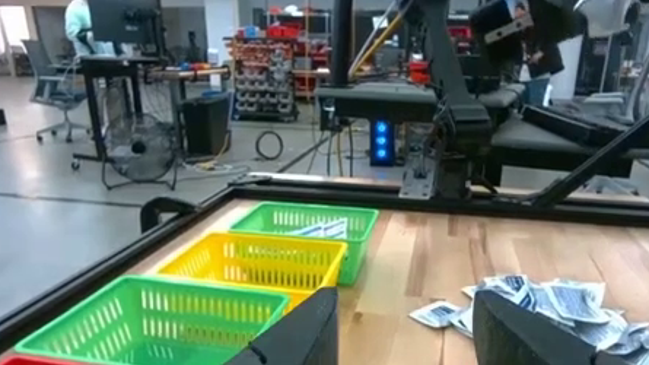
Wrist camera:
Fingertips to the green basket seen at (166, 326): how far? 0.350 m away.
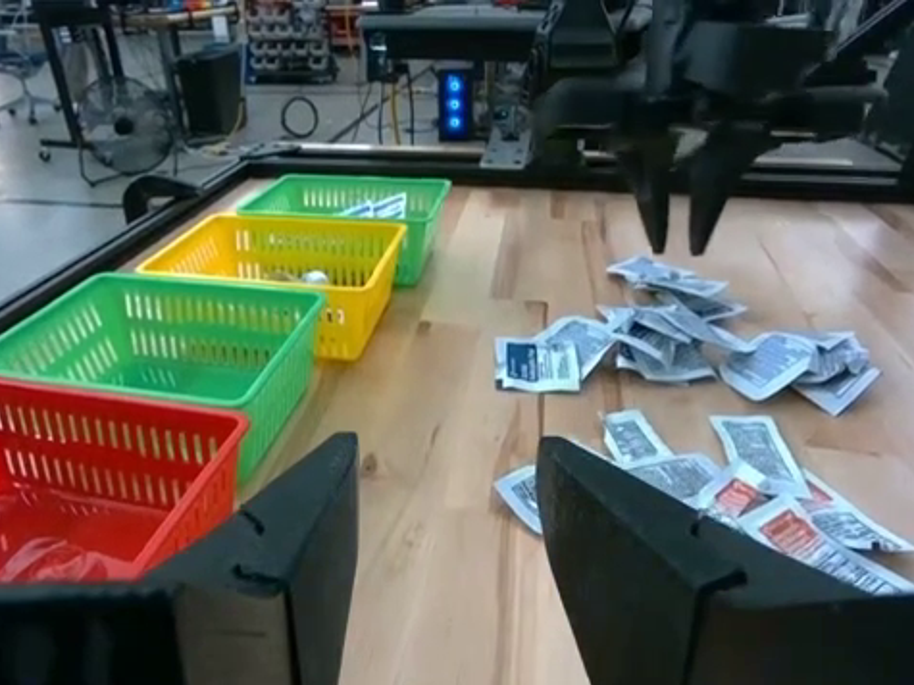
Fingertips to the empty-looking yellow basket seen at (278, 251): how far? 0.397 m away.
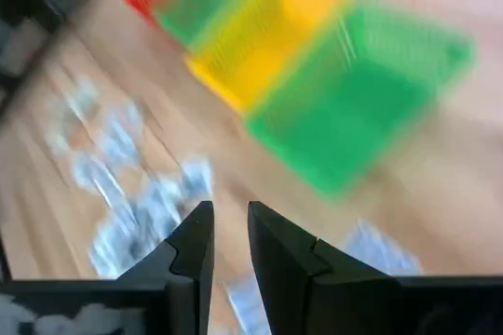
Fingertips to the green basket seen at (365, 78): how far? 0.263 m away.
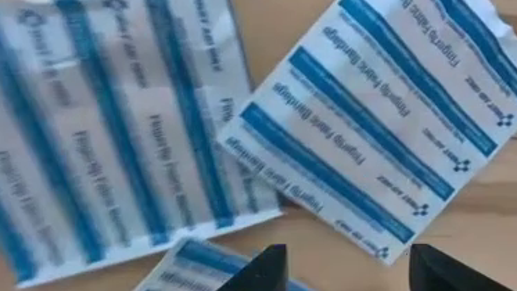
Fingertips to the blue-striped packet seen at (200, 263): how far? 0.041 m away.
